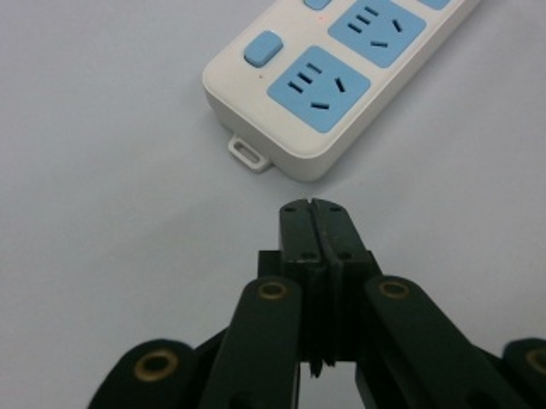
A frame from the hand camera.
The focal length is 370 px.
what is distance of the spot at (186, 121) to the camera 19.7 centimeters
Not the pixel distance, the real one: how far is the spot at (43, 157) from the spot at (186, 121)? 7.8 centimeters
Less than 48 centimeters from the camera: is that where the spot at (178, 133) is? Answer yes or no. yes
